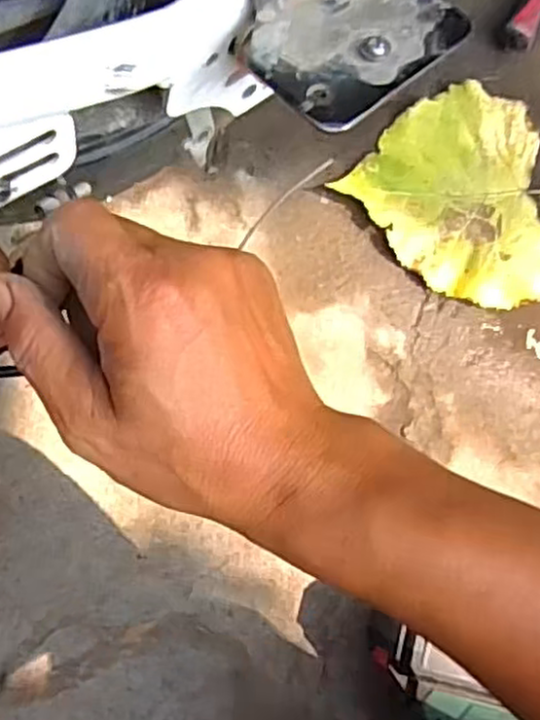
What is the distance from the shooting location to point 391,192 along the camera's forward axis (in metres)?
0.627

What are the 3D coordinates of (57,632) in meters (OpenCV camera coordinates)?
(-0.162, 0.208, 0.524)

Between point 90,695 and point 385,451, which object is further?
point 90,695

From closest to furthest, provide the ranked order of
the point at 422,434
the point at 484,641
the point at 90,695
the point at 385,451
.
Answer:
1. the point at 484,641
2. the point at 385,451
3. the point at 90,695
4. the point at 422,434

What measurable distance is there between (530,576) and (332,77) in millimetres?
170

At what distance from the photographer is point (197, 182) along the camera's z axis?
1.996 ft

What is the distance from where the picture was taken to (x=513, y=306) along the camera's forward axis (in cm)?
63.2

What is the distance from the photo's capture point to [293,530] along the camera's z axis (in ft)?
0.762

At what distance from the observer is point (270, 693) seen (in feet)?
1.770

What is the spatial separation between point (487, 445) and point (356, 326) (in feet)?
0.479

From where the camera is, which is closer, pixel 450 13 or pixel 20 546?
pixel 450 13

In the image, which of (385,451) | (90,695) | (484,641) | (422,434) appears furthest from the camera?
(422,434)

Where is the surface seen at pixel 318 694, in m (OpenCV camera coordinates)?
(0.037, 0.257, 0.545)

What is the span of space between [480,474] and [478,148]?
0.283 meters

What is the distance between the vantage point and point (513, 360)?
2.066ft

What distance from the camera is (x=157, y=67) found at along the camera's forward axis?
0.812ft

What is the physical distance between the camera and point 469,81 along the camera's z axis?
645mm

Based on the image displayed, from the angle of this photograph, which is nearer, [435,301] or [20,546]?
[20,546]

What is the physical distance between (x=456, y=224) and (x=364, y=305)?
10.9cm

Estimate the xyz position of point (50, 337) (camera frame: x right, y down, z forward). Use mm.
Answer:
(-74, -8, 236)

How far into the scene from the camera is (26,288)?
242 millimetres

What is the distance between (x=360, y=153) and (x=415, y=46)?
399 mm

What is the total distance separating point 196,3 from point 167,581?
42.2cm
